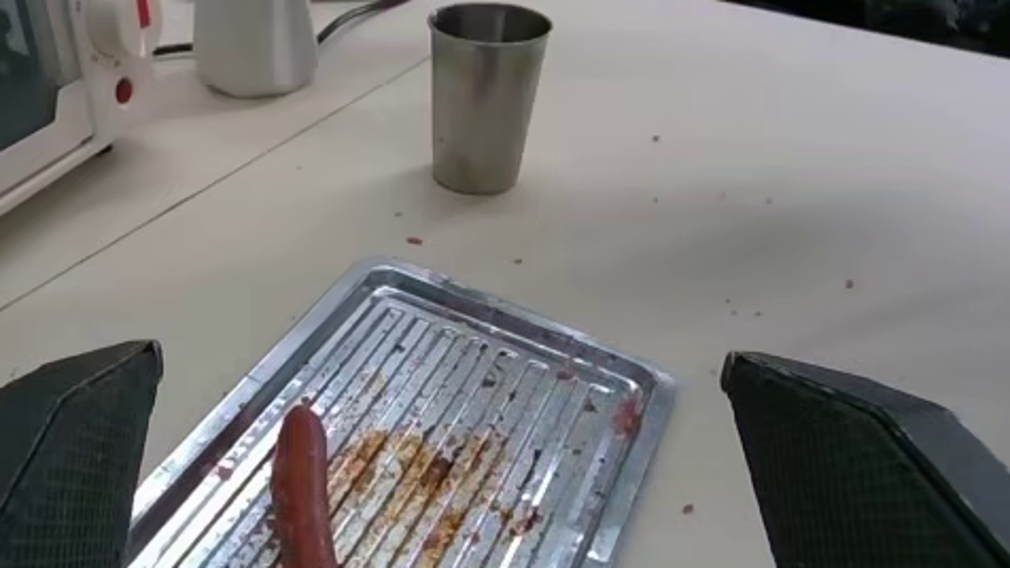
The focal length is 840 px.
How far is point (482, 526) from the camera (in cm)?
27.3
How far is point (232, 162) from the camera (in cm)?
47.4
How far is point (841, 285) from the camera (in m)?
0.39
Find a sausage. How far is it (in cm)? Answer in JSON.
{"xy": [304, 535], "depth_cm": 25.5}
